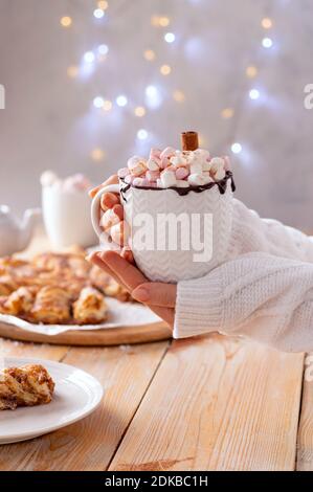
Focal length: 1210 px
How wide is the white knitted mug at x=174, y=228, so I know how far to open the claw?
Answer:
80 mm.
Bigger in real life: the chocolate drizzle at x=187, y=189 or the white knitted mug at x=174, y=228?
Answer:
The white knitted mug.
The pile of marshmallow on mug at x=175, y=169 — how long is it?
Answer:
94 mm.
